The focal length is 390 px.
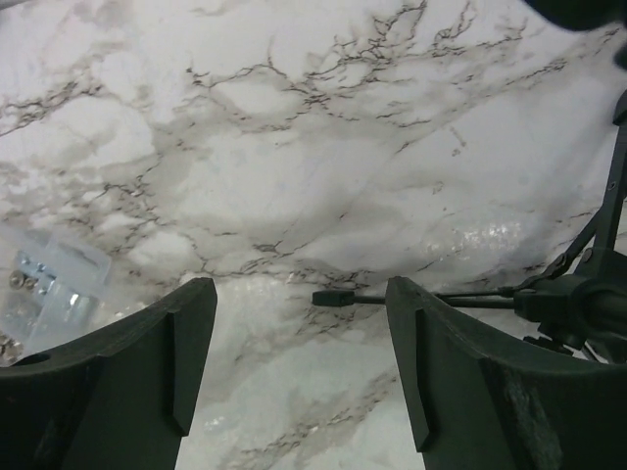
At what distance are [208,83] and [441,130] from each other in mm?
144

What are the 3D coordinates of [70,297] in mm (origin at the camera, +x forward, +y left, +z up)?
(244, 158, -38)

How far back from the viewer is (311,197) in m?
0.225

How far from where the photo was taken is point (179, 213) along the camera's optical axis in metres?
0.240

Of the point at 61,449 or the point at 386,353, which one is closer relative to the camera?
the point at 61,449

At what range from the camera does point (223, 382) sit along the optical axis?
231 mm

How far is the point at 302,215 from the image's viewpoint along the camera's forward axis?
0.226m

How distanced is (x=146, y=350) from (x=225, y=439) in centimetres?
16.9

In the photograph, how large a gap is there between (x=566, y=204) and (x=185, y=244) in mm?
217

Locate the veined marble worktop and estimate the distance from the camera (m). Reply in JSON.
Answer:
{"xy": [294, 117], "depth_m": 0.229}

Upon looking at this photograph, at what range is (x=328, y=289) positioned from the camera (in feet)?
0.727

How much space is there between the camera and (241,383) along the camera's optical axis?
22.9 cm

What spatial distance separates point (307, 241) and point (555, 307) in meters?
0.128

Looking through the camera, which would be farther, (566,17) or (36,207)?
(36,207)

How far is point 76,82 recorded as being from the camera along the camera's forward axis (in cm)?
25.6

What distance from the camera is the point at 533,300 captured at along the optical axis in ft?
0.484

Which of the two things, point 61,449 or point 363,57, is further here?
point 363,57

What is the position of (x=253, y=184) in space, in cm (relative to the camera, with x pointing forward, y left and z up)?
(23.2, 3.8, 3.2)
